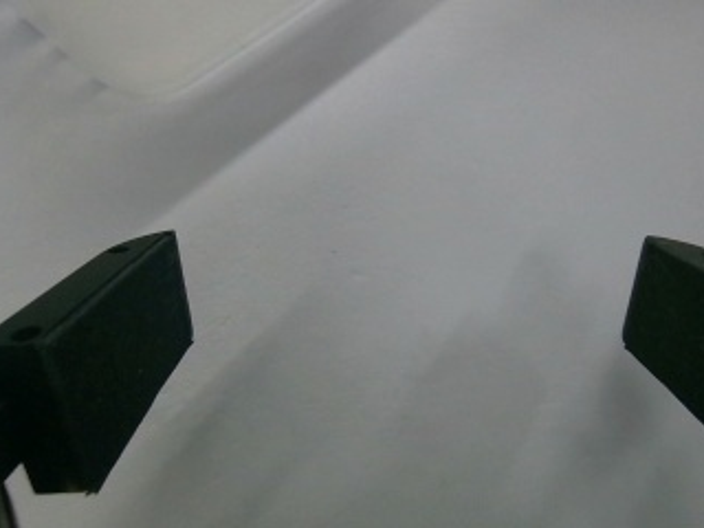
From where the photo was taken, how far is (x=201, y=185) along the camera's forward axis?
0.15 metres

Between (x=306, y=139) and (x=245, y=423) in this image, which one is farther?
(x=306, y=139)

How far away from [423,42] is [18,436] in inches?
6.44

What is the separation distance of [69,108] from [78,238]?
0.05 metres

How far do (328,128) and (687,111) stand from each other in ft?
0.39

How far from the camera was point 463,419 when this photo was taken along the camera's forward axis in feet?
0.36

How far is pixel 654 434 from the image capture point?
4.20 inches

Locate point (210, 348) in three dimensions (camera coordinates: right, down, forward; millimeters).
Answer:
(-36, 22, 124)

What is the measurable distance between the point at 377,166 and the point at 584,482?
0.10 m

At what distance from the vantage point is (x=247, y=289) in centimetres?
13.1

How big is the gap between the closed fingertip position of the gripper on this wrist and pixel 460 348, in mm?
24

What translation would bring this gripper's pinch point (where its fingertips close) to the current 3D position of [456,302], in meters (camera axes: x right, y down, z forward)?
(0.012, 0.008, 0.014)

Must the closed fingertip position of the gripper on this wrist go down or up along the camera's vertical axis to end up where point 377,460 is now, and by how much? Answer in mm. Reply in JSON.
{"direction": "down", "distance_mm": 43}

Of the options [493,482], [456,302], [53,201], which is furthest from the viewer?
[53,201]

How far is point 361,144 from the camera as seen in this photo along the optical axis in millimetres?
151

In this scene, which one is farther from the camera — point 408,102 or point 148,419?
point 408,102

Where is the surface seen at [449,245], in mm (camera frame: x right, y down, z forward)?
(28, -5, 133)

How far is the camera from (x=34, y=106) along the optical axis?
0.17 metres

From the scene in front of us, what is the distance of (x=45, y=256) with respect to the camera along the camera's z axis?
0.459 ft

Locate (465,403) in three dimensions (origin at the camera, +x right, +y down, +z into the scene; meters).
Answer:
(0.027, 0.033, 0.113)

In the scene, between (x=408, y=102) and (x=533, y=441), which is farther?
(x=408, y=102)

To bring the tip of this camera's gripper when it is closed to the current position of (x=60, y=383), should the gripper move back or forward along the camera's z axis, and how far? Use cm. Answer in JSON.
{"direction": "back", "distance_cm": 4.7}

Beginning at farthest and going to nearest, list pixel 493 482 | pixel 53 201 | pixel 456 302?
pixel 53 201, pixel 456 302, pixel 493 482

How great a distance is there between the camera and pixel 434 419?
112 millimetres

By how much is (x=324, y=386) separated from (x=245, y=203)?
60 mm

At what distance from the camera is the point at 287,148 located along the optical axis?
0.15 meters

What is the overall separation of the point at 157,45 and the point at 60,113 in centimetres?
4.2
